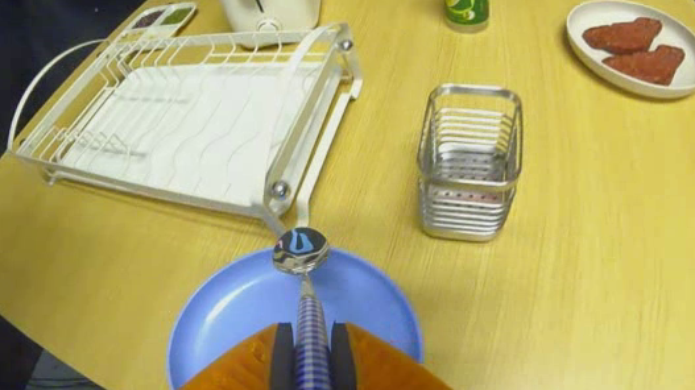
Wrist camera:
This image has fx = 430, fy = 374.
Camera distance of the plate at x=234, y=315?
~337 mm
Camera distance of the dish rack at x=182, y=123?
~507 mm
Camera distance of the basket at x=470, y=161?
~372 mm
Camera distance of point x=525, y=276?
~312 mm
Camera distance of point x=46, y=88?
~955 mm
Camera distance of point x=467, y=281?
~323 mm
